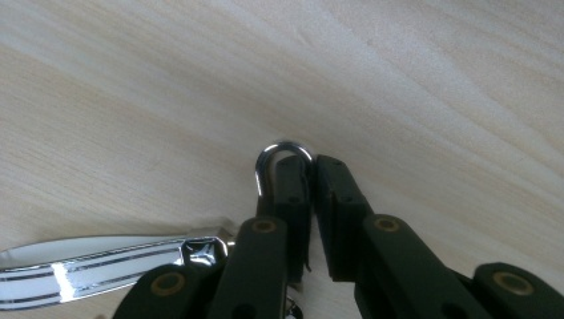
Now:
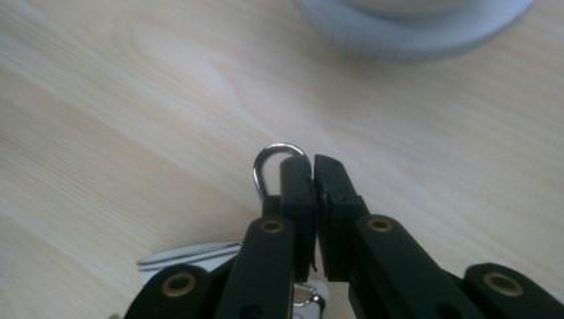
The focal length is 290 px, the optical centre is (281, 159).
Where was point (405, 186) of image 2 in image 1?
[448, 93]
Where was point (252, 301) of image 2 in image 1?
on the gripper
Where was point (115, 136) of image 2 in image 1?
out of view
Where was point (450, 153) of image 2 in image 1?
[541, 26]
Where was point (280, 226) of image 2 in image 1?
on the gripper
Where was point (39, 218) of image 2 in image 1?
out of view
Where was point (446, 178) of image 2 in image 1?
[522, 75]
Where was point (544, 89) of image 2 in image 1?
out of view
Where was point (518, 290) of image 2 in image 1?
on the gripper
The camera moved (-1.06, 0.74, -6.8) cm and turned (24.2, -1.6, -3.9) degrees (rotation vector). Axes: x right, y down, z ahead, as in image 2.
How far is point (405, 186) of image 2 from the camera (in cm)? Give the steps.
Match in image 1: (448, 93)
Lens distortion: small
With the camera's turn undone = (448, 93) rotated by (-24.2, 1.6, 3.9) degrees = (459, 229)
Parallax in x = 459 - 405 = 54 px
Pixels from centre = 459 - 281 = 178 px
Depth = (focal length * move right - pixels from centre * move ahead) / parallax = (290 * (-1.06) - 178 * (-6.8)) / 54 = (-307.4 - (-1210.4)) / 54 = 903 / 54 = 16.7 cm
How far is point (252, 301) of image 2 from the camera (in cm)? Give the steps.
Match in image 1: it moves with the camera, so can't triangulate
Estimated depth ~ 4.9 cm
